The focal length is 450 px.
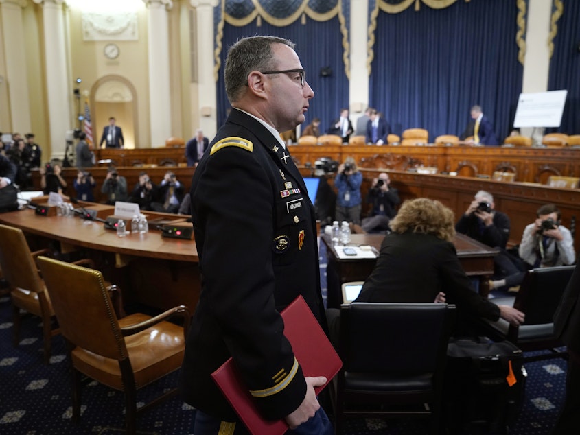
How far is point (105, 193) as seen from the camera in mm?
6863

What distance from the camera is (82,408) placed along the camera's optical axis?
224 cm

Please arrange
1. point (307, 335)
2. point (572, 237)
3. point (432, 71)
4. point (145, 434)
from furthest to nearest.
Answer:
point (432, 71) > point (572, 237) > point (145, 434) > point (307, 335)

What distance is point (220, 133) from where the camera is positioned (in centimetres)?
99

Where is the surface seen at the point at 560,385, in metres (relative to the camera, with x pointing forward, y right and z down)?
(2.42, 1.44, 0.90)

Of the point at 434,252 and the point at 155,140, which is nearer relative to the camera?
the point at 434,252

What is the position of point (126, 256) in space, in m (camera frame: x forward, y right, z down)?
(2.80, -1.01, 0.24)

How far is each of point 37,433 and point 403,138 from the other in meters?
8.82

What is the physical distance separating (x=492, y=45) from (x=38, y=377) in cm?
989

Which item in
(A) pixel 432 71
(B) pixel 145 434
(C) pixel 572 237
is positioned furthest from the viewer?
(A) pixel 432 71

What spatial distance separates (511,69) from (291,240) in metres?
9.80

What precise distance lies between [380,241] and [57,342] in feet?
7.49

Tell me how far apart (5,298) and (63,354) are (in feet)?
4.69

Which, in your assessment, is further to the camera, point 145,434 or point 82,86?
point 82,86

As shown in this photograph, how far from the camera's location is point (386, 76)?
33.9 ft

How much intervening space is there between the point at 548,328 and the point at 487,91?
8432 millimetres

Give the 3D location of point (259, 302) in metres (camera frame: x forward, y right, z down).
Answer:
(0.84, -0.06, 0.16)

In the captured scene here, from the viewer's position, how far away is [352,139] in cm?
852

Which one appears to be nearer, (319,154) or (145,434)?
(145,434)

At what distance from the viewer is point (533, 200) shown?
4750 millimetres

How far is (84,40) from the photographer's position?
11.4 m

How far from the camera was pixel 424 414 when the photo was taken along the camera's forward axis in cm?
186

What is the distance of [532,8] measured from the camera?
8539 millimetres
